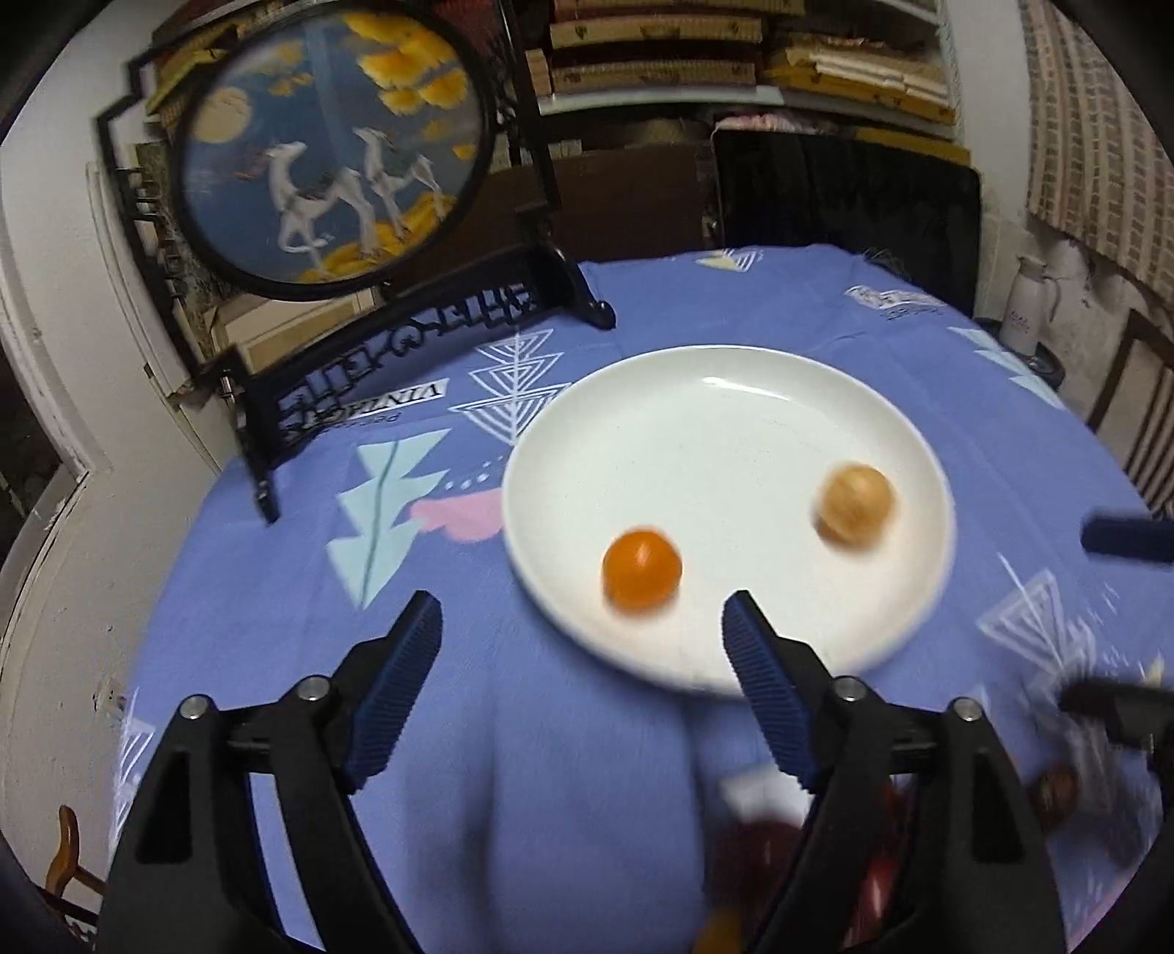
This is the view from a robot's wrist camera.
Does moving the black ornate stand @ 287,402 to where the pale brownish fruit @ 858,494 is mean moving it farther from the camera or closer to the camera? Closer.
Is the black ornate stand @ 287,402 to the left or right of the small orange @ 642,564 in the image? Left.
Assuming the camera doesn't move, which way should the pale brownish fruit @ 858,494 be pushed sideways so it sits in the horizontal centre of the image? Left.
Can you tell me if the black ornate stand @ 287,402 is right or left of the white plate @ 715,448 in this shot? Left.
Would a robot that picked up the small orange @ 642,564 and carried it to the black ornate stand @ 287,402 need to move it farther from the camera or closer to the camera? Farther.
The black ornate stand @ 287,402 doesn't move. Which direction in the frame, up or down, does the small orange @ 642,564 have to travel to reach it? Up.
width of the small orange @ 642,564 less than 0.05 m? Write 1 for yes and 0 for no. 1
